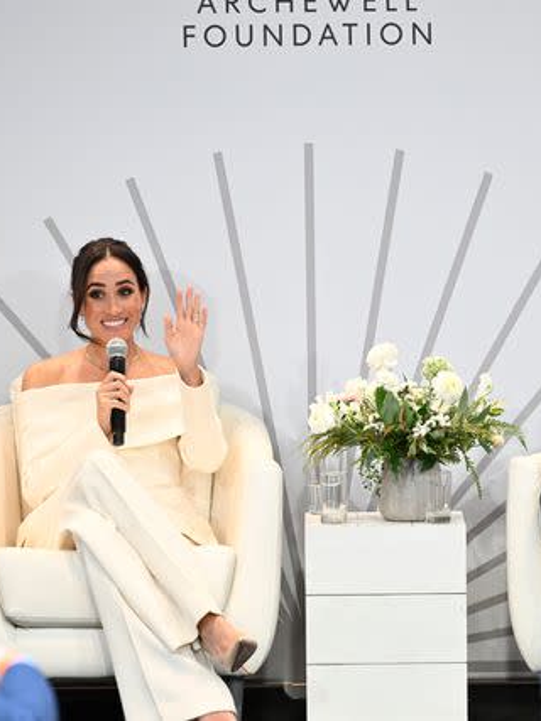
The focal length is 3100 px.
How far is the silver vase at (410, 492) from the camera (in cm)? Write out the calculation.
Edge pixels: (377, 491), (440, 491)
Physical span ≈ 19.6 cm
Span in the image = 440 − 377 = 63 px
Distance = focal length × physical span ÷ span in the image = 3100 × 19.6 ÷ 63 = 964.4 cm
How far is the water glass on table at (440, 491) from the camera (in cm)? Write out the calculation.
Edge pixels: (440, 466), (437, 522)
Physical span ≈ 17.7 cm
Span in the image = √((440 − 437)² + (522 − 466)²) = 56 px
Distance = focal length × physical span ÷ span in the image = 3100 × 17.7 ÷ 56 = 979.8 cm
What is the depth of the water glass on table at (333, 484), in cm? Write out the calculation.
Edge pixels: (333, 454), (333, 523)
Physical span ≈ 21.9 cm
Span in the image = 523 − 454 = 69 px
Distance = focal length × physical span ÷ span in the image = 3100 × 21.9 ÷ 69 = 983.9 cm
